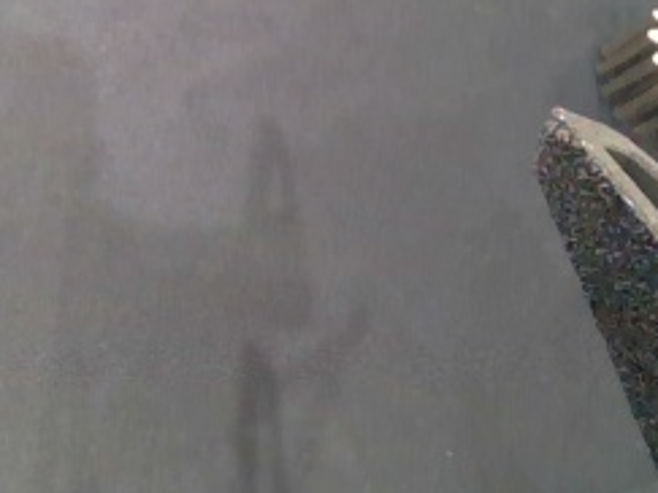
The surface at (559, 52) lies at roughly 308 mm from the camera.
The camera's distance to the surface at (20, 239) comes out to 220 mm.
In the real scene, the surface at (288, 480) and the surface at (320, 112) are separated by 105 mm, point to point.
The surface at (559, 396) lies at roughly 273 mm from the camera.
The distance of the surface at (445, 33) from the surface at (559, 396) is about 114 mm.
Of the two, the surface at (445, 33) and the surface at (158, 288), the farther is the surface at (445, 33).
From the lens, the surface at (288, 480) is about 234 mm away.
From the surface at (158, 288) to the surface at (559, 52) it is 160 mm.
